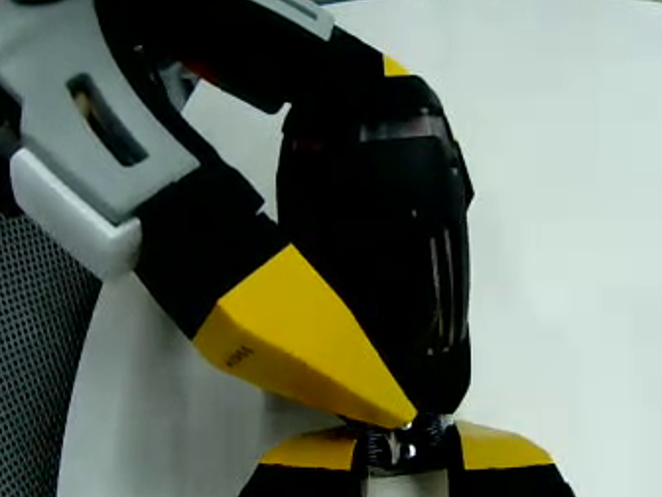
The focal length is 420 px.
Please report the distance between the lens and the point at column 544, row 292. In centimeters, please. -> Approx. 14.5 cm.
Q: distance between the point at column 544, row 292 and the point at column 578, row 30? In centimeters, please. -> Approx. 28.6 cm.
nearer the camera? the point at column 578, row 30 or the point at column 538, row 286 -> The point at column 538, row 286.
Work out whether the point at column 73, row 146 or the point at column 503, row 310 is the more distant one. -> The point at column 503, row 310.
How far is the point at column 111, row 354 from me, looking through this camera? In centimeters, please. -> Approx. 16.7 cm.
Can you tell how far the point at column 578, row 212 is from the camera? In centimeters, please. -> Approx. 16.6 cm.
